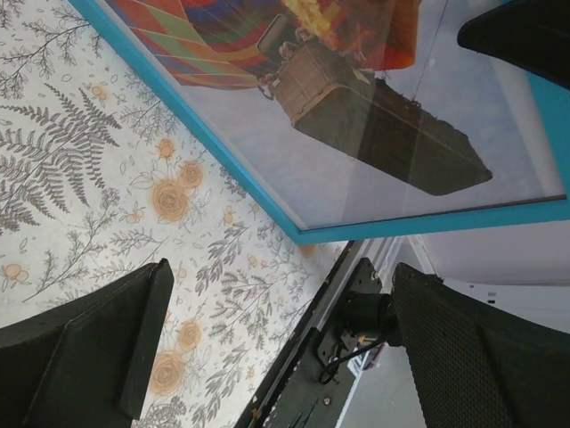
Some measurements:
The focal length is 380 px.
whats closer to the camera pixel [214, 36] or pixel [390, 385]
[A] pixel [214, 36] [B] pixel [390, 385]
A
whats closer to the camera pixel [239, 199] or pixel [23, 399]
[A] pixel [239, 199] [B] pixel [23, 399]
B
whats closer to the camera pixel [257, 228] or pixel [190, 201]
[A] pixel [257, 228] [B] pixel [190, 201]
B
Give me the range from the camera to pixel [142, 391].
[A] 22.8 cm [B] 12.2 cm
B
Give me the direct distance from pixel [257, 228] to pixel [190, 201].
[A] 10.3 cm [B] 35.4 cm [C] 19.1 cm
A
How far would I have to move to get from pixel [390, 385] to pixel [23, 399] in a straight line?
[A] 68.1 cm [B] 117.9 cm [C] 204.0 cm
A
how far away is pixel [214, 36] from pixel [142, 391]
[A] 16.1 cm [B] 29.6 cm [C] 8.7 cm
B
